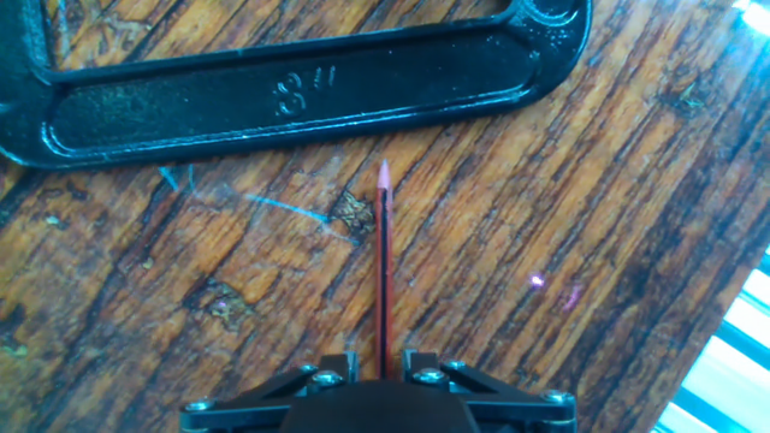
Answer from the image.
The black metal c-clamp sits 25.8 centimetres from the camera.
